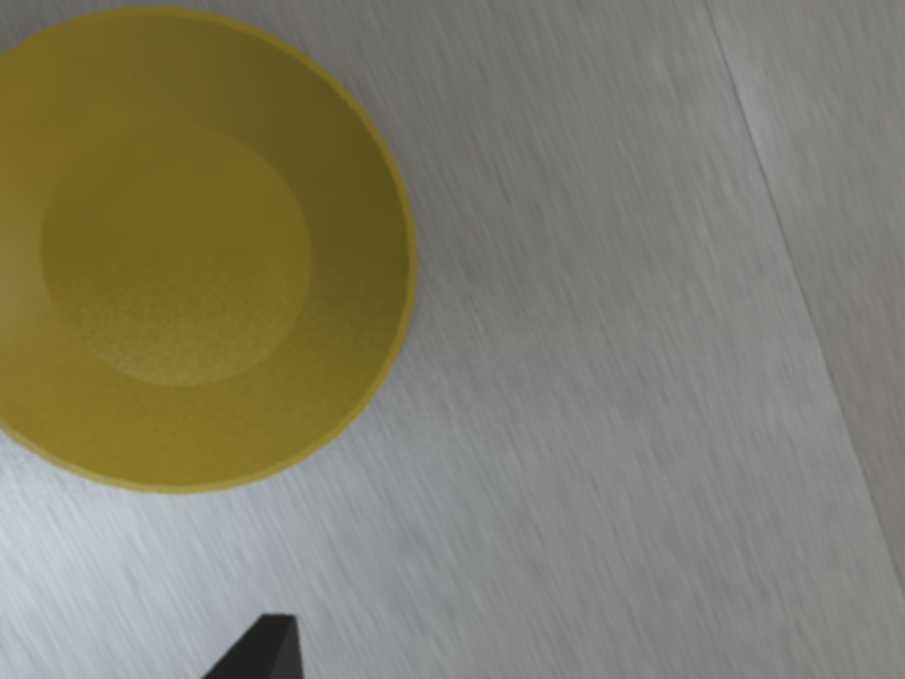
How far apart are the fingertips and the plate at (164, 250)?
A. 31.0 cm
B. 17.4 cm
A
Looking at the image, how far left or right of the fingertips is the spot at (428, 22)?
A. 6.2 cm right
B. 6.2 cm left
B
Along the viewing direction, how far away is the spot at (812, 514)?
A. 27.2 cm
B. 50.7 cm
B
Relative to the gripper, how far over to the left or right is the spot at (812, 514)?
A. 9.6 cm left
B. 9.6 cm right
B
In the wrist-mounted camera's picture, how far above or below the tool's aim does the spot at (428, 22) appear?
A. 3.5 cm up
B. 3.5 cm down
A
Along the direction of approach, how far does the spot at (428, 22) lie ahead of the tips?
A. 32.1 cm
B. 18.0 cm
A
